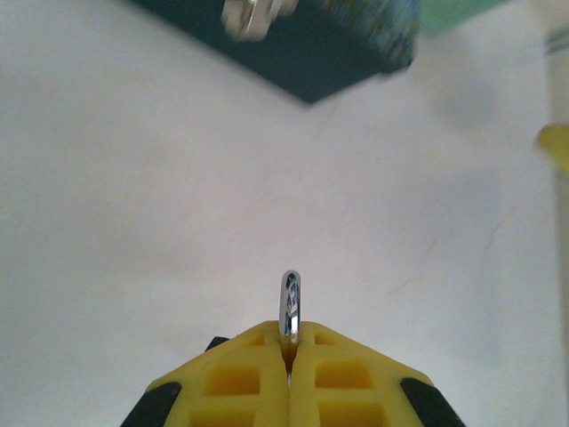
Q1. Tell me the distance from the viewpoint to the padlock seen at (291, 303). No need to be exact. Tell me briefly.
A1. The padlock seen at (291, 303) sits 3 inches from the camera.

Q2. Tell me the distance from the viewpoint to point (347, 122). No need to be exact. Tell me briefly.
A2. Point (347, 122) sits 10 inches from the camera.

Q3. Tell me the distance from the viewpoint to point (311, 358). No need to be exact. Tell me briefly.
A3. Point (311, 358) sits 3 inches from the camera.

Q4. Tell me the distance from the viewpoint to point (263, 169). No need to be exact. Tell me briefly.
A4. Point (263, 169) sits 8 inches from the camera.

Q5. Tell me the distance from the viewpoint to point (313, 95). No need to be exact. Tell me briefly.
A5. Point (313, 95) sits 9 inches from the camera.

Q6. Tell me the distance from the viewpoint to point (210, 43). No need to be exact. Tell me briefly.
A6. Point (210, 43) sits 7 inches from the camera.

